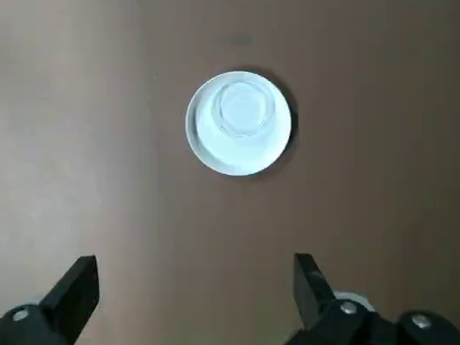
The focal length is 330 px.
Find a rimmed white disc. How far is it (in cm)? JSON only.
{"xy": [237, 117], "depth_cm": 60.2}
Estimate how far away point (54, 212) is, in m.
0.64
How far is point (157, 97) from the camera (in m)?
0.60
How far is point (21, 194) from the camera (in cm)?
63.6
